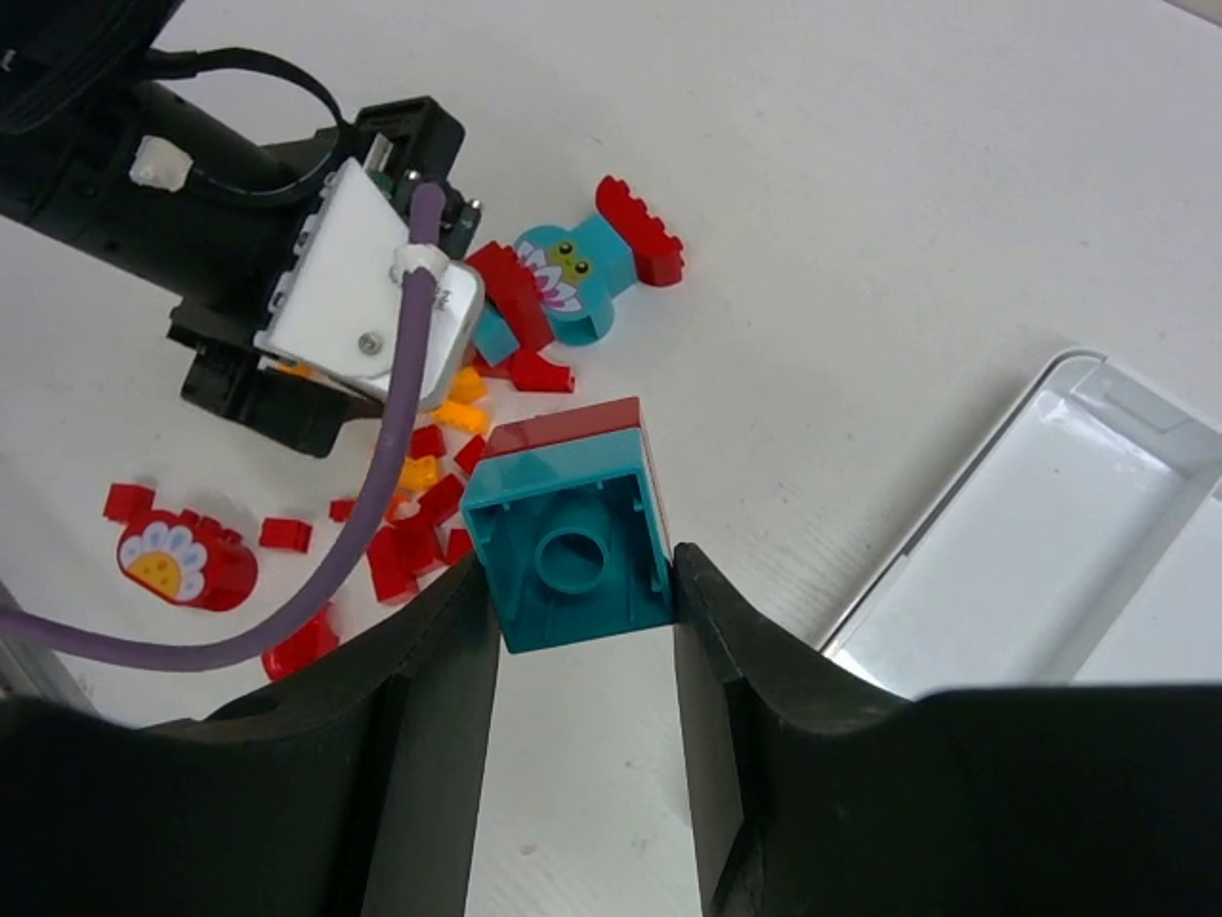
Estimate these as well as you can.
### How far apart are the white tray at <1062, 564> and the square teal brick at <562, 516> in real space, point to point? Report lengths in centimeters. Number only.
30.7

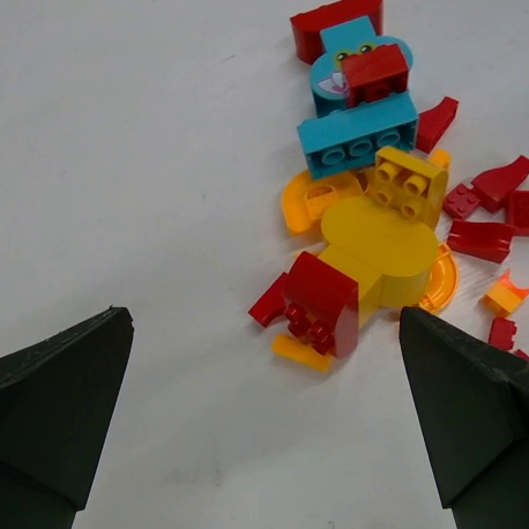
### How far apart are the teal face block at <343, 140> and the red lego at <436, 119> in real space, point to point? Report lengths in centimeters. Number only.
7.0

